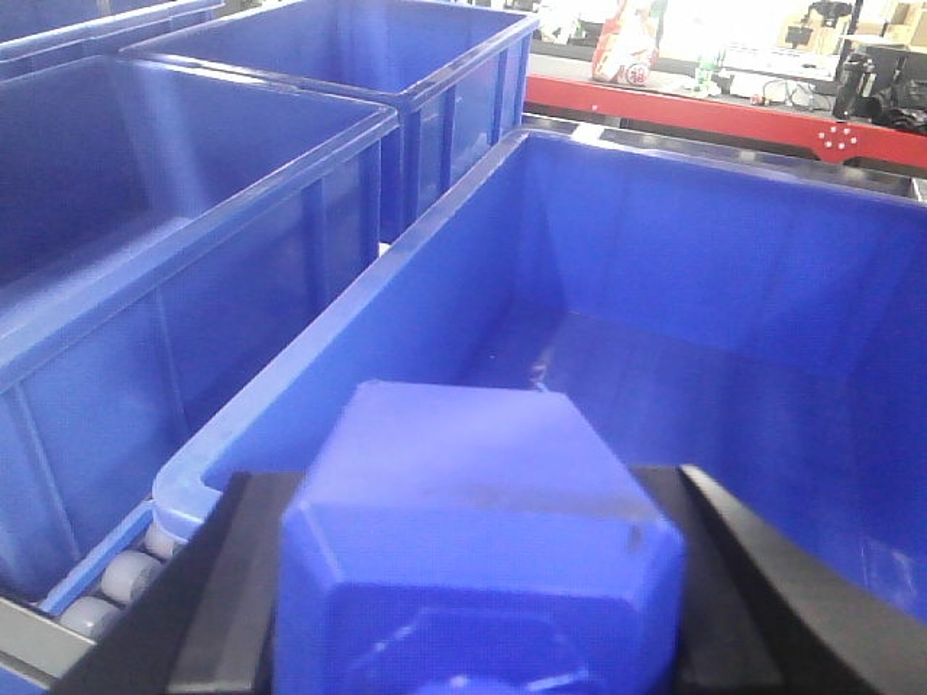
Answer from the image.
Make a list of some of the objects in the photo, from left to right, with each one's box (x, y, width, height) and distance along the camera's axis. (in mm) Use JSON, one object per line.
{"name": "blue plastic bin", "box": [0, 58, 395, 540], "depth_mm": 776}
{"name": "blue plastic bin", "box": [127, 0, 409, 242], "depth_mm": 767}

